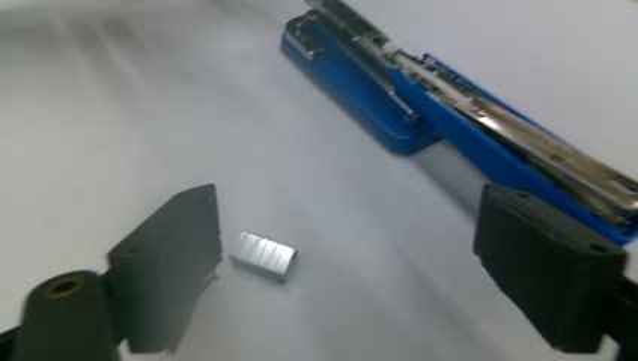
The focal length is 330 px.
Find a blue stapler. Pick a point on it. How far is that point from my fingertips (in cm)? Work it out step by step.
Where the fingertips would meet: at (344, 205), depth ≈ 11.2 cm
Blue stapler: at (417, 104), depth ≈ 15.4 cm
Forward = object depth - fingertip depth = 15.4 - 11.2 = 4.2 cm
Right of the fingertips ≈ 3.8 cm
Down from the fingertips ≈ -4.5 cm
Distance = sqrt(forward^2 + right^2 + down^2) = sqrt(4.2^2 + 3.8^2 + (-4.5)^2) = 7.2 cm
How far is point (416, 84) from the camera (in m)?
0.152
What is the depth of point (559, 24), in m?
0.238
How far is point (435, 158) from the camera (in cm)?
16.4
